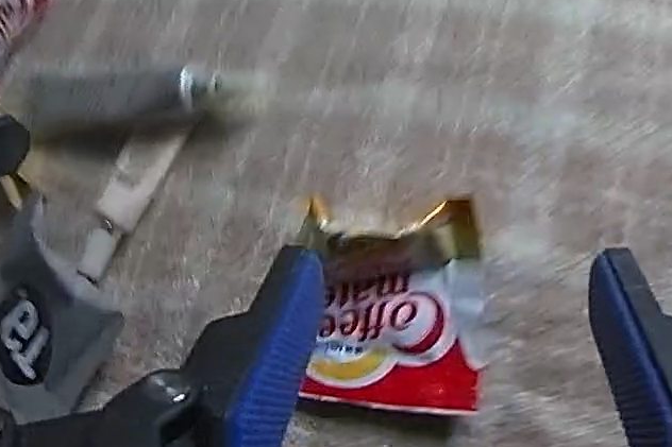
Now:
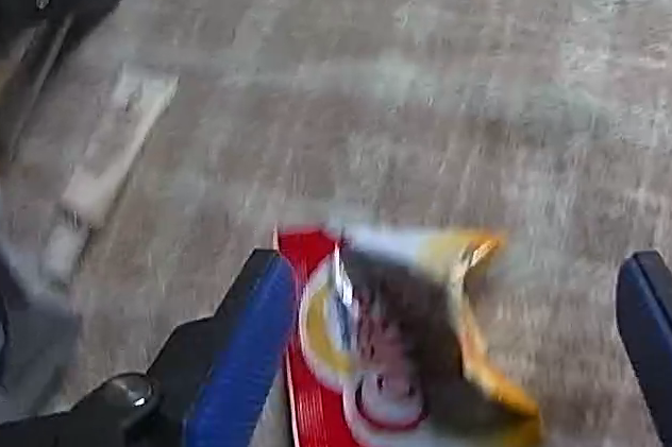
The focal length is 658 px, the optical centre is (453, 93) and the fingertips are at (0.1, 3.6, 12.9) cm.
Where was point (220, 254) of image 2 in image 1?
[249, 254]
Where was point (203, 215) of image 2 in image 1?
[232, 220]
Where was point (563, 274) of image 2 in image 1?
[544, 262]
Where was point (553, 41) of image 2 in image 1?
[535, 62]
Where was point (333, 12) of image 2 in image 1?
[342, 40]
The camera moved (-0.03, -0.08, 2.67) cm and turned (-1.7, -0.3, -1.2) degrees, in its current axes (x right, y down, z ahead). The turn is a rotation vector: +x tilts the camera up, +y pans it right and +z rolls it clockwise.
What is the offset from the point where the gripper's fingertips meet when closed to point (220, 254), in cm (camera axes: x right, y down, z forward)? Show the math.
Same point in image 1: (249, 254)
Lens distortion: too large to triangulate
Estimated depth ≈ 16.1 cm
Right of the camera ≈ -6.1 cm
Down from the camera ≈ 4.2 cm
Offset = (right, down, depth) − fingertips = (-6.1, 4.2, 16.1) − (0.1, 3.6, 12.9) = (-6.2, 0.6, 3.2) cm
Would closing now pinch that exact spot? no
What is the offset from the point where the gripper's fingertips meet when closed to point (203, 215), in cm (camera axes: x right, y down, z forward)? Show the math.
Same point in image 1: (232, 220)
Lens distortion: too large to triangulate
Estimated depth ≈ 16.7 cm
Right of the camera ≈ -6.8 cm
Down from the camera ≈ 3.3 cm
Offset = (right, down, depth) − fingertips = (-6.8, 3.3, 16.7) − (0.1, 3.6, 12.9) = (-6.9, -0.3, 3.8) cm
Would closing now pinch that exact spot? no
